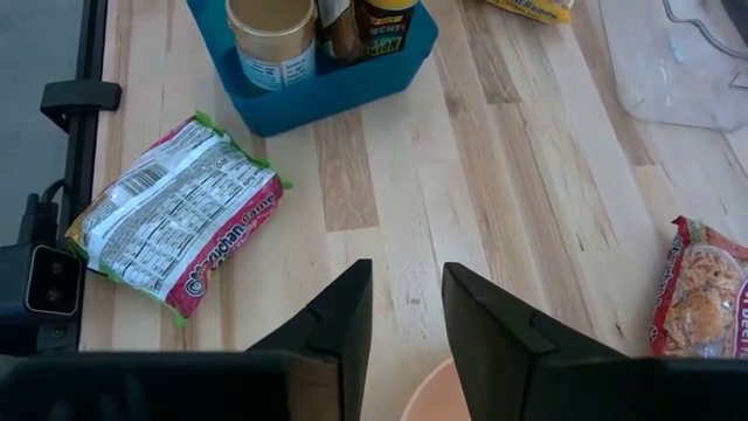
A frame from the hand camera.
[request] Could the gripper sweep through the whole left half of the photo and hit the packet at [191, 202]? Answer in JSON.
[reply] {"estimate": "yes"}
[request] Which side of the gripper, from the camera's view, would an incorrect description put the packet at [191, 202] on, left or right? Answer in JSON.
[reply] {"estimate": "right"}
